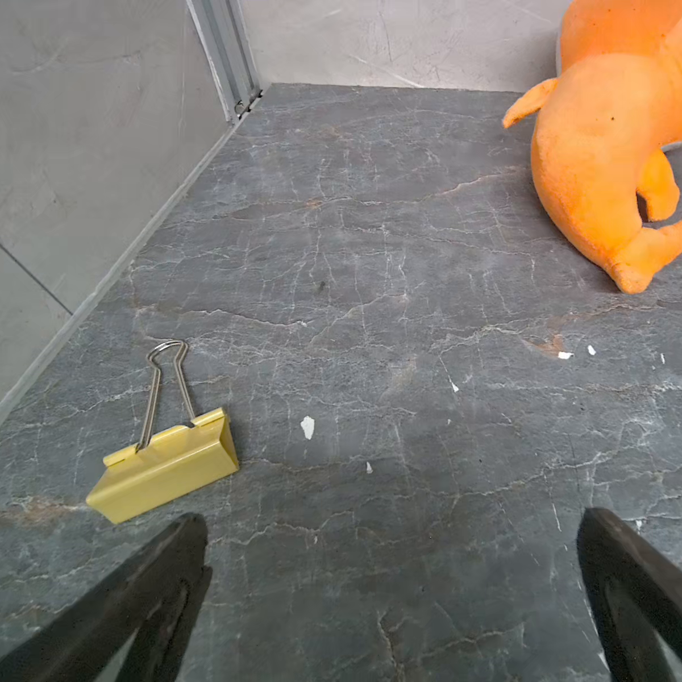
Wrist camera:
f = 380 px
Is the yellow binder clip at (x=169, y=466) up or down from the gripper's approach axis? down
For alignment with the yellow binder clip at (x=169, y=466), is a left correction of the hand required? yes
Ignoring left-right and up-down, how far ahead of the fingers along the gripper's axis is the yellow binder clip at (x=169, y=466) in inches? 2.0
